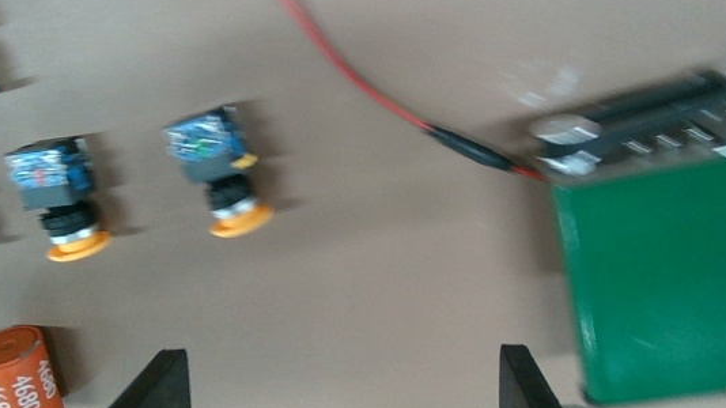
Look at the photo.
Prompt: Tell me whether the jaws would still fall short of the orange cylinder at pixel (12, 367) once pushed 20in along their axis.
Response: No

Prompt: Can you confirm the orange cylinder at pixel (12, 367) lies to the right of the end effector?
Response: No

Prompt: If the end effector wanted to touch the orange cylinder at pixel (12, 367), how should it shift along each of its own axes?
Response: 10.3in to the left, 4.3in down, 8.3in forward

